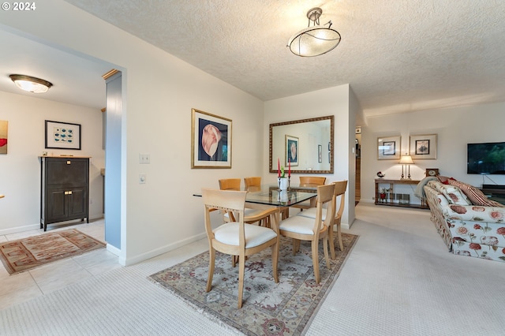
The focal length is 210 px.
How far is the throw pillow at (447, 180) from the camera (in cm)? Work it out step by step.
Endpoints: (437, 177), (456, 180)
Actual size ≈ 34.9 cm
Size in the image = √((456 - 437)² + (180 - 177)²) = 19 px
Distance = focal length · actual size / size in the image = 210 · 34.9 / 19 = 385.7 cm
